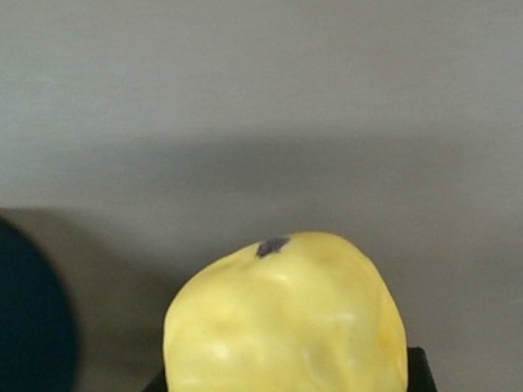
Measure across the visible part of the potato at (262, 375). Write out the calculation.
Actual size: about 5.4 cm
Endpoints: (165, 375), (407, 375)
Apparent size = 407 - 165 = 242 px
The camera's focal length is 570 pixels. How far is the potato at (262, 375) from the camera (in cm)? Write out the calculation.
Depth = focal length * actual size / apparent size = 570 * 5.4 / 242 = 12.7 cm
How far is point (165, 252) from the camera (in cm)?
31.3
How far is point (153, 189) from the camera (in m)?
0.312
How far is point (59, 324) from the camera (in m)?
0.310
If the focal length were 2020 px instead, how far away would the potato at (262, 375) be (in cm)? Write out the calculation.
Depth = focal length * actual size / apparent size = 2020 * 5.4 / 242 = 45.1 cm
